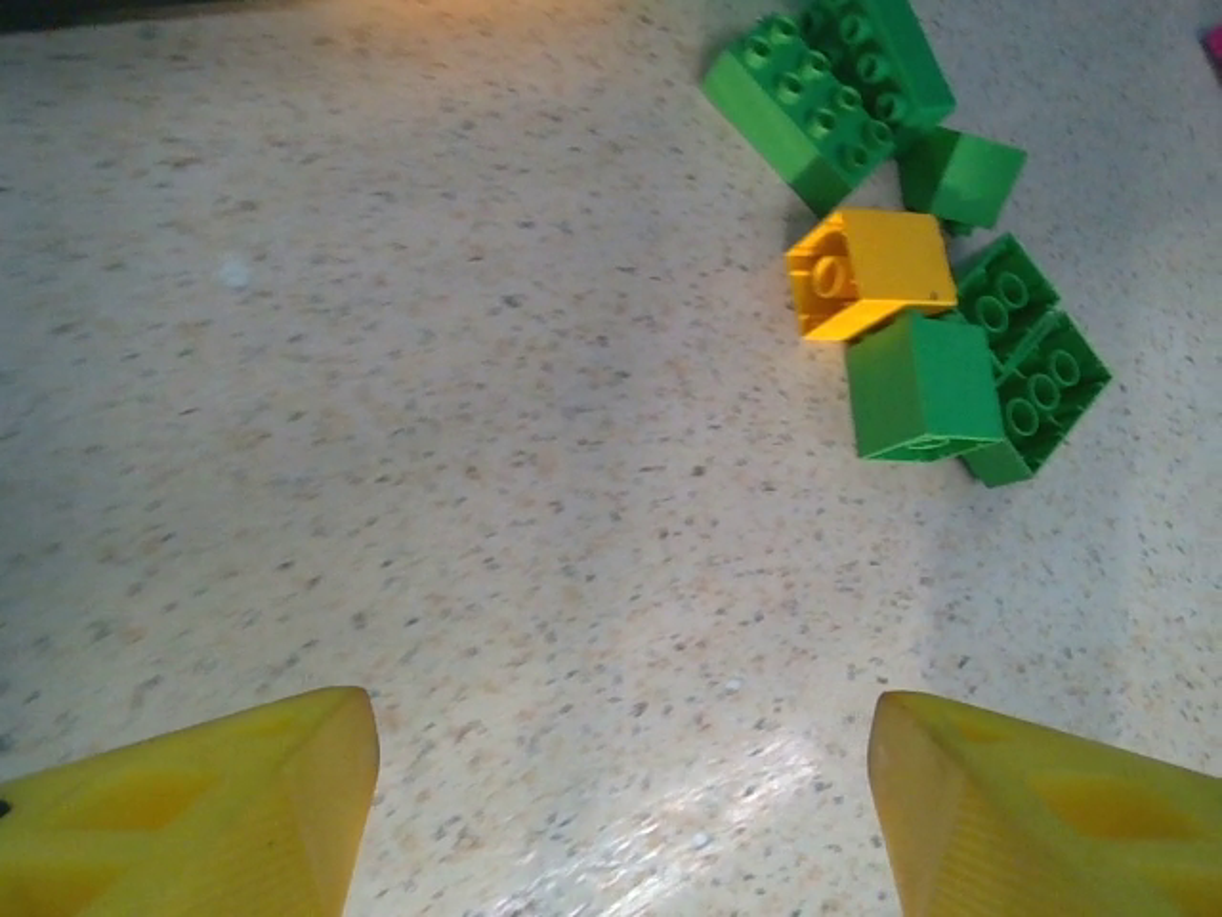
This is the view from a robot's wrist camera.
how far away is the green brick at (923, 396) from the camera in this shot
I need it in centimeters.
It's about 22.2 centimeters away.
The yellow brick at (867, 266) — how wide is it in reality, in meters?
Looks like 0.049 meters.
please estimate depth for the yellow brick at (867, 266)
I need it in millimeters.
226 millimeters from the camera.
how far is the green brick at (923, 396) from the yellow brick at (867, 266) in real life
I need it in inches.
Roughly 1.7 inches in a straight line.
